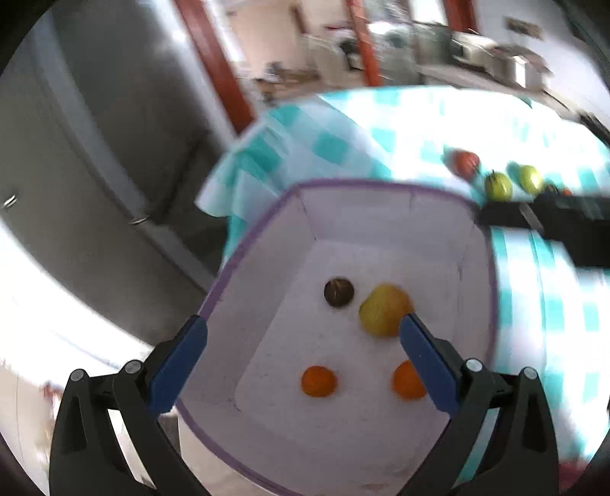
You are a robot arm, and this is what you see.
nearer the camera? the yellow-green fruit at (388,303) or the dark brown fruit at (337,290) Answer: Pretty sure it's the yellow-green fruit.
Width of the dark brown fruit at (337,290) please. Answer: About 1.6 inches.
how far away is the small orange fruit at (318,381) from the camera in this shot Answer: It's 9.0 inches away.
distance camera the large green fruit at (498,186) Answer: Looks like 12.2 inches.
